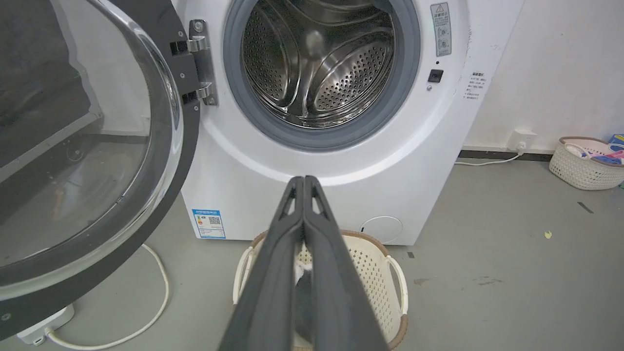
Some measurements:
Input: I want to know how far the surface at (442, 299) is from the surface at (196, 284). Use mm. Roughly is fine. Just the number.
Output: 602
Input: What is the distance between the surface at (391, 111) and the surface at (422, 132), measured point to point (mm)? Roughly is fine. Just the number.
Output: 78
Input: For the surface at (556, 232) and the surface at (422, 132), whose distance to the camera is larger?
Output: surface at (556, 232)
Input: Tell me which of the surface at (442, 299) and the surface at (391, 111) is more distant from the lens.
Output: surface at (442, 299)
